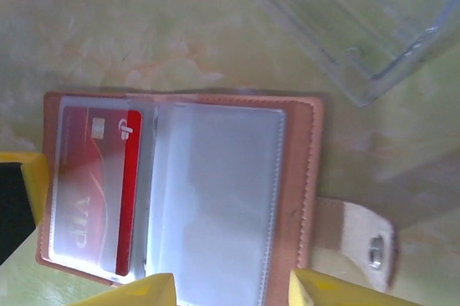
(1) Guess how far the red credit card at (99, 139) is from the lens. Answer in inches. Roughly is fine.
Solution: 7 in, roughly.
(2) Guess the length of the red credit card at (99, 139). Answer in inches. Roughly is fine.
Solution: 3 in.
